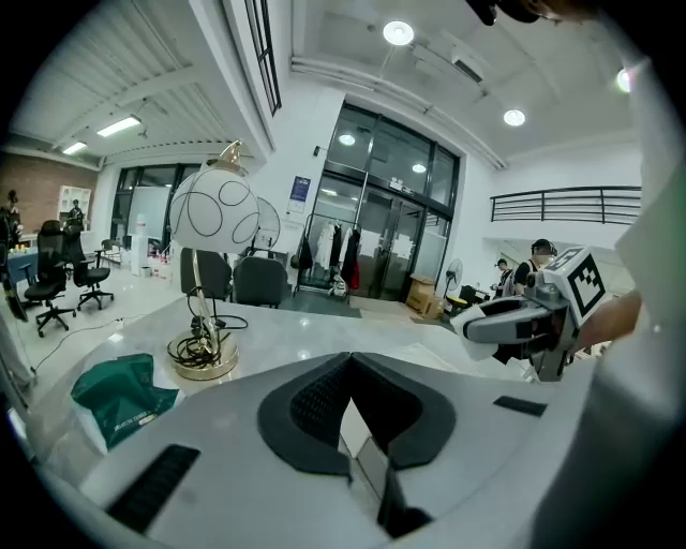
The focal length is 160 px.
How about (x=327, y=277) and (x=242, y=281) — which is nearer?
(x=242, y=281)

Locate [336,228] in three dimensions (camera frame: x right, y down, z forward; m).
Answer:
(-0.186, -0.822, 2.821)

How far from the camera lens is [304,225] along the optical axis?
9.393 ft

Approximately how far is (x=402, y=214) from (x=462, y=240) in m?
1.739

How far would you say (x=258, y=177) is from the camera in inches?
98.02

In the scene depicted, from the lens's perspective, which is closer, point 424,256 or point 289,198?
point 289,198

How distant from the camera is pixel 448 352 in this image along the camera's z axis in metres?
0.496

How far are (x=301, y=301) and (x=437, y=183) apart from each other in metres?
4.379

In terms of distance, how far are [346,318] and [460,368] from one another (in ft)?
1.432

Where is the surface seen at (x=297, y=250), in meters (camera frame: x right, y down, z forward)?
(-0.876, -0.440, 2.809)

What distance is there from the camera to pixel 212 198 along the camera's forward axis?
143 mm

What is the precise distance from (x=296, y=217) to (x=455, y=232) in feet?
12.457

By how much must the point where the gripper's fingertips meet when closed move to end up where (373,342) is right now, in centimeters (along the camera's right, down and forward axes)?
(7.9, 16.5, 38.6)

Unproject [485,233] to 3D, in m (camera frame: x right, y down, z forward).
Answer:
(3.950, -1.194, 3.723)

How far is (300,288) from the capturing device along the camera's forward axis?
3.242 metres

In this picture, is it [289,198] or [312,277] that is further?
[312,277]

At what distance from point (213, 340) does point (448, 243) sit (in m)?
4.711

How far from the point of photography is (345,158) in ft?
9.942

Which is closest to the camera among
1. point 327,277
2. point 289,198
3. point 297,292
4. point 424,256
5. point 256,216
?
point 256,216

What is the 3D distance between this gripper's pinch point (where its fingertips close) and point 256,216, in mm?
216

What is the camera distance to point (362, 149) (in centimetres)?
307.9

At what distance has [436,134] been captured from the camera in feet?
9.965

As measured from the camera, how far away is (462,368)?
1.319 feet

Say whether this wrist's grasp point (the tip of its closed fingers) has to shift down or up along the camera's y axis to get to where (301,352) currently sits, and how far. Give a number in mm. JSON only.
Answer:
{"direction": "down", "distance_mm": 141}

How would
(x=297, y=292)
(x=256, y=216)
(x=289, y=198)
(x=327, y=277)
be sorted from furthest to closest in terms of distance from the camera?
(x=327, y=277) > (x=297, y=292) > (x=289, y=198) > (x=256, y=216)

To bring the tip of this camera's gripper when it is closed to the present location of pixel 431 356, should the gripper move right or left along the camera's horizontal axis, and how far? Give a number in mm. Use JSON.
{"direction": "right", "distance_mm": 185}

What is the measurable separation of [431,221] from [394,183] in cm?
136.1
